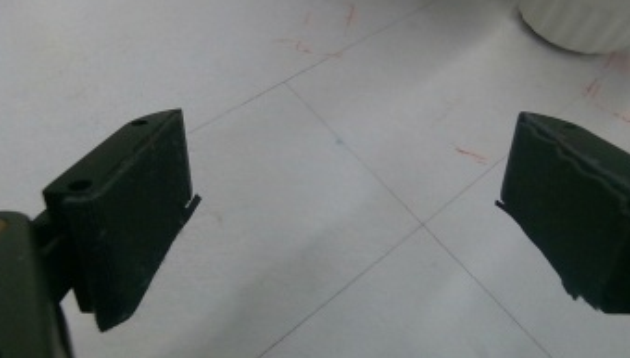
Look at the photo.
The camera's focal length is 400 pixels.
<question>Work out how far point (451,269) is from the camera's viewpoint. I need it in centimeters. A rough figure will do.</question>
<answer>15</answer>
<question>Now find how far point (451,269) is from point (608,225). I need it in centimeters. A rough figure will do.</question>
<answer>8</answer>
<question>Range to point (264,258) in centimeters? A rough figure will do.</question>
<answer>15</answer>
